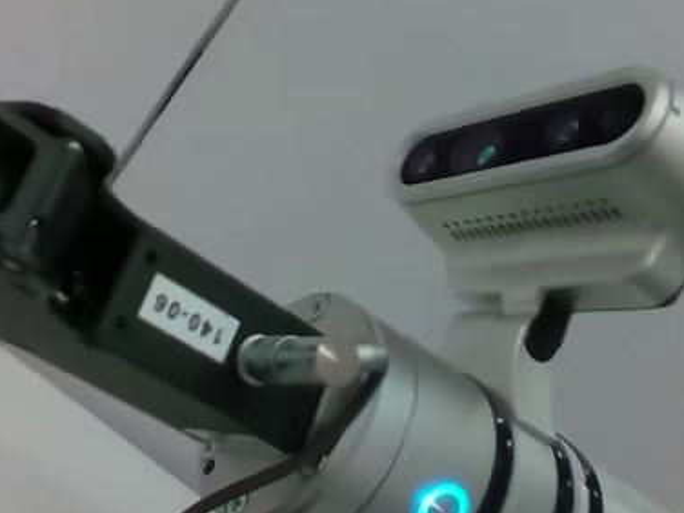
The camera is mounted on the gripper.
1. Depth estimate for the spot at pixel (182, 375), please. Use a full sentence.
The spot at pixel (182, 375) lies at roughly 21.8 centimetres from the camera.
2. Is the spot at pixel (386, 148) at less than 29 centimetres from the camera? Reply YES or NO.
NO.
3. Please estimate how far the spot at pixel (364, 79) lies from the spot at pixel (182, 375). Use a full sentence.
The actual distance between the spot at pixel (364, 79) and the spot at pixel (182, 375) is close to 39.6 centimetres.
4. Between the spot at pixel (335, 444) and the spot at pixel (386, 148), what's the distance? Use a full sentence.
The spot at pixel (386, 148) lies at a distance from the spot at pixel (335, 444) of about 37.2 centimetres.
5. depth of the spot at pixel (488, 30)
Use a full sentence.
The spot at pixel (488, 30) appears at a camera distance of 58.8 centimetres.
